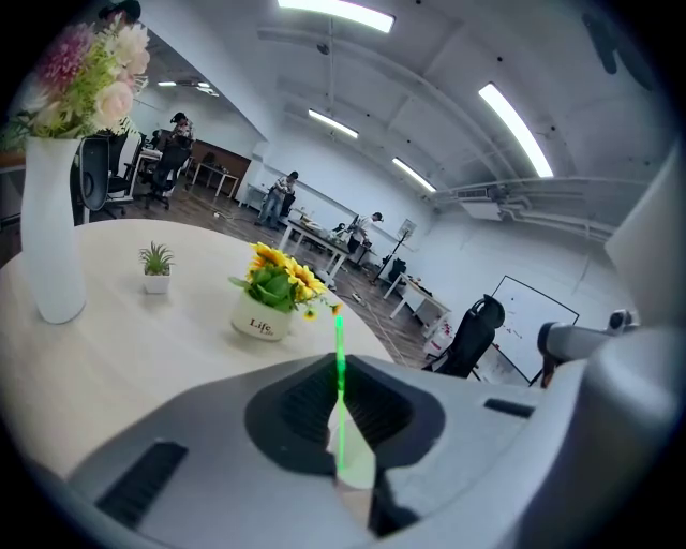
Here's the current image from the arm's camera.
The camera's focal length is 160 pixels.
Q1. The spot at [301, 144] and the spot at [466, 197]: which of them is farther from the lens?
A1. the spot at [301, 144]

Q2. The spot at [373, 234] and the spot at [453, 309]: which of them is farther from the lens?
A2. the spot at [373, 234]

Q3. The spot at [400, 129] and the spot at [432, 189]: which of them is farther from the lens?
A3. the spot at [432, 189]

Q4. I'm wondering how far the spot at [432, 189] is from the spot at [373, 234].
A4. 2.01 m

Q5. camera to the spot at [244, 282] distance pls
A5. 0.27 m

